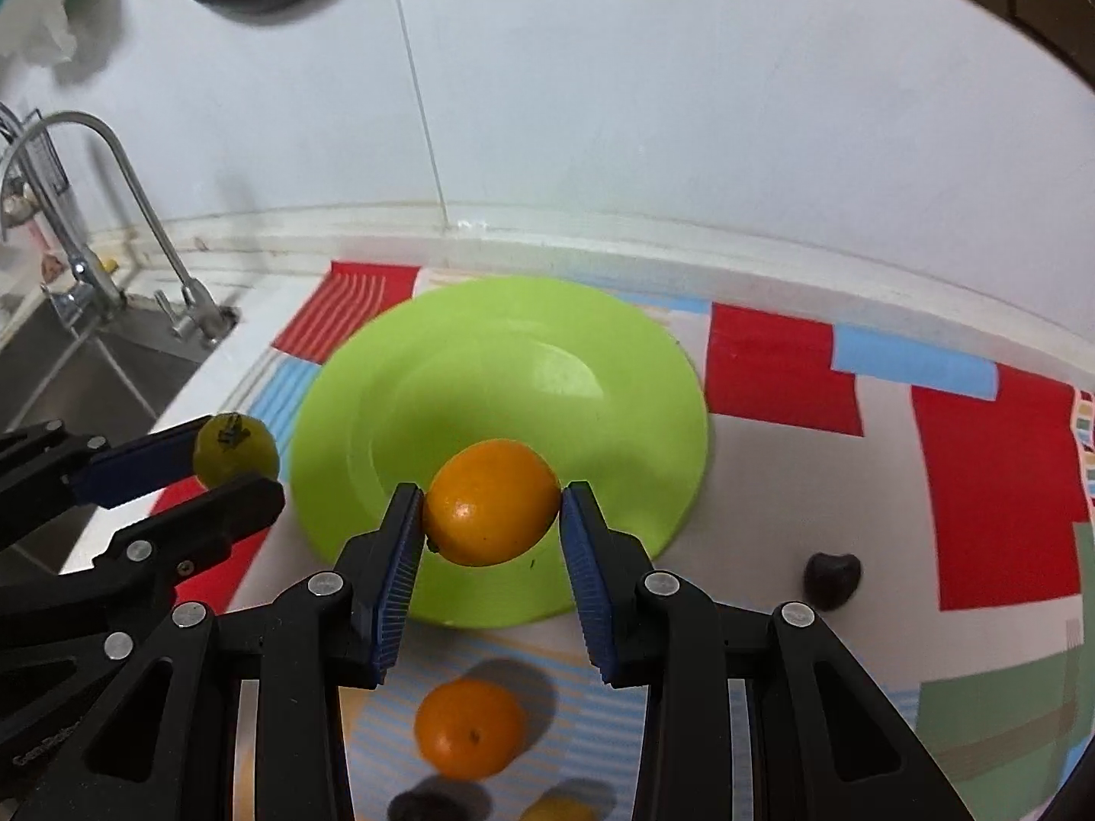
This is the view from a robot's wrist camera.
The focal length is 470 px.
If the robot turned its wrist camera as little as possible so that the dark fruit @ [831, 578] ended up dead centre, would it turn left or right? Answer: right
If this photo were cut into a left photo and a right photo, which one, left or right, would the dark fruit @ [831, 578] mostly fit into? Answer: right
